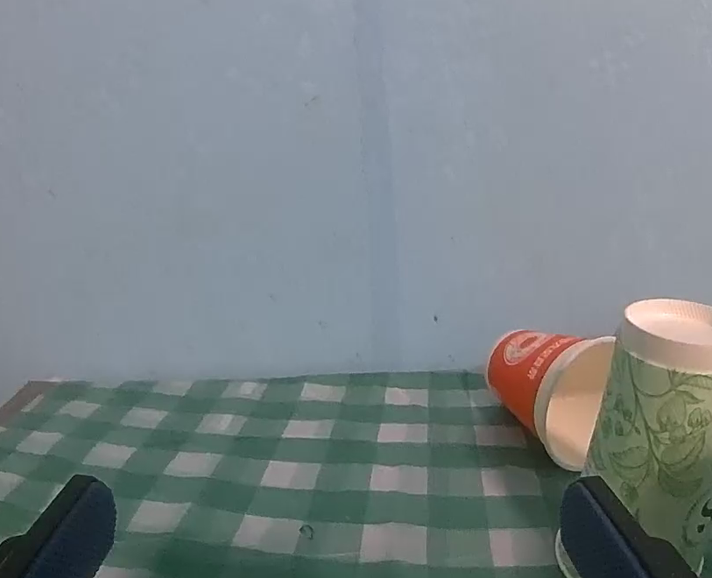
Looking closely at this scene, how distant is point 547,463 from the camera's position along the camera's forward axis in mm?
326

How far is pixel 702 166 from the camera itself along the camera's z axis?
43.3 centimetres

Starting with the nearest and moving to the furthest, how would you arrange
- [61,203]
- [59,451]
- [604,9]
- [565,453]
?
[565,453], [59,451], [604,9], [61,203]

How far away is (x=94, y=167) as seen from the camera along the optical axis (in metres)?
0.434

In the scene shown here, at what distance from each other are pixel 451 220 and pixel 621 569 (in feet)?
1.287

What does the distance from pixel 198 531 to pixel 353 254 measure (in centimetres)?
26.2

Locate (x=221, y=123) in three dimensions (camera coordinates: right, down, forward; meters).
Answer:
(-0.111, -0.140, 0.427)

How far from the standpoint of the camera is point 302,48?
41.1 centimetres

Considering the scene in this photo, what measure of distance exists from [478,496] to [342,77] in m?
0.330

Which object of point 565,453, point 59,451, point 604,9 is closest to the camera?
point 565,453

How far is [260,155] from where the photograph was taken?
43.5 centimetres

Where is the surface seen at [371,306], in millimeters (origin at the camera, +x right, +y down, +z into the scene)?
(14, 16, 469)

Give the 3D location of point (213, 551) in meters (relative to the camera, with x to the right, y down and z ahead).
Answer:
(-0.076, 0.141, 0.258)

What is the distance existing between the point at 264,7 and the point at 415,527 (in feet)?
1.320

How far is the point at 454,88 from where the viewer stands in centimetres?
42.1

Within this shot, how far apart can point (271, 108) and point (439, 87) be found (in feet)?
0.458

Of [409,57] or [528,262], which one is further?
[528,262]

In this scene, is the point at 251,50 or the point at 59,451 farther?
the point at 251,50

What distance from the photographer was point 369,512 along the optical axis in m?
0.291

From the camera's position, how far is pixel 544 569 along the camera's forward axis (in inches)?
9.22

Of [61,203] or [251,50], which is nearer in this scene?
[251,50]

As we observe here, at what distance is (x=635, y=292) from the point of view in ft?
1.535

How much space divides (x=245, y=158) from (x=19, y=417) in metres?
0.303
